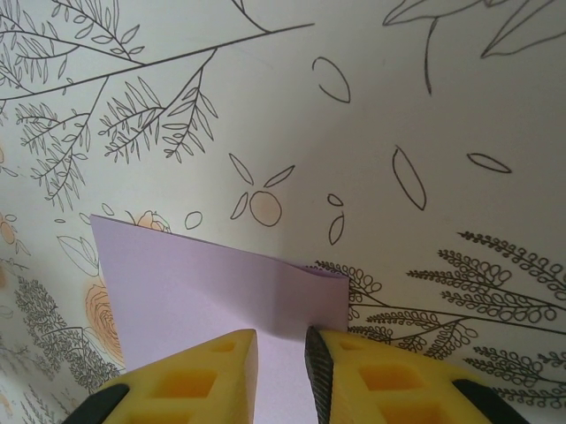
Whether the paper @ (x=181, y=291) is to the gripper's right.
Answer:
No.
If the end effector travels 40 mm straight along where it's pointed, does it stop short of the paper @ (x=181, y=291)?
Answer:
No.
